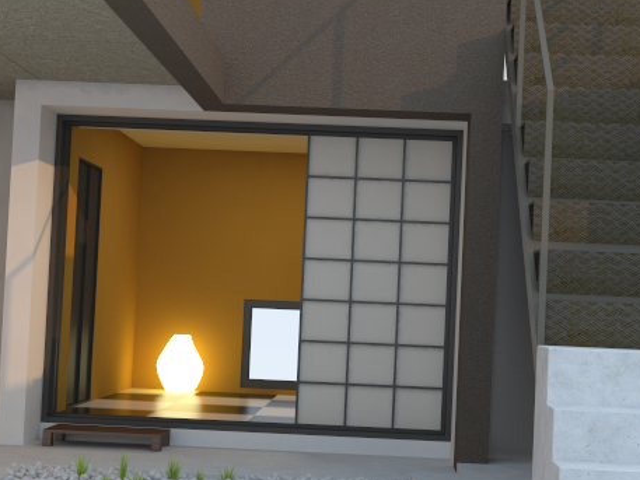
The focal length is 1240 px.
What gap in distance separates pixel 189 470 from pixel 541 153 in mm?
2485

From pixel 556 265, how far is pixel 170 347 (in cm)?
550

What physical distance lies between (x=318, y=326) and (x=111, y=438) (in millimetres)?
1465

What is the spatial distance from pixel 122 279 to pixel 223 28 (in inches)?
134

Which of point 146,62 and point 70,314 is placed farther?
point 70,314

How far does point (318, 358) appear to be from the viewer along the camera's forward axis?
7.78 m

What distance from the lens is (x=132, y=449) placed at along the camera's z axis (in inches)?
290

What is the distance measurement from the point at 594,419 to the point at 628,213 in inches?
54.2

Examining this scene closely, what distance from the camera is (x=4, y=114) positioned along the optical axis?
8.31 metres

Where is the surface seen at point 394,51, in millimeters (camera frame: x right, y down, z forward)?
(425, -1079, 7070)

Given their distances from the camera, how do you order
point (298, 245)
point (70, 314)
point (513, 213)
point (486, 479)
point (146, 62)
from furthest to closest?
point (298, 245) > point (70, 314) > point (513, 213) > point (146, 62) > point (486, 479)

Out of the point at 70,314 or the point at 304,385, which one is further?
the point at 70,314

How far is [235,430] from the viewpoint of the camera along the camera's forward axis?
7669 mm

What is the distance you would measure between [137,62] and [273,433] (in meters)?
2.45

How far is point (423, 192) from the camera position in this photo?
25.6 ft

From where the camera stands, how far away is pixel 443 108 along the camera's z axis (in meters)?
7.04

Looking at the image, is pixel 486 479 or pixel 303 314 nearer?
pixel 486 479

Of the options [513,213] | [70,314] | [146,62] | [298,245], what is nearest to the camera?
[146,62]

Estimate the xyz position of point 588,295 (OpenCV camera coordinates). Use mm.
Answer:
(1145, 239, 5238)

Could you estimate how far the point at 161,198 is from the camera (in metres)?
10.6

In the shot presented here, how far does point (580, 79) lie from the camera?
6536 mm

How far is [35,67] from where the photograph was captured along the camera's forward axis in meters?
7.06

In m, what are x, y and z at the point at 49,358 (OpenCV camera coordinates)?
(-1.69, 0.75, 7.75)
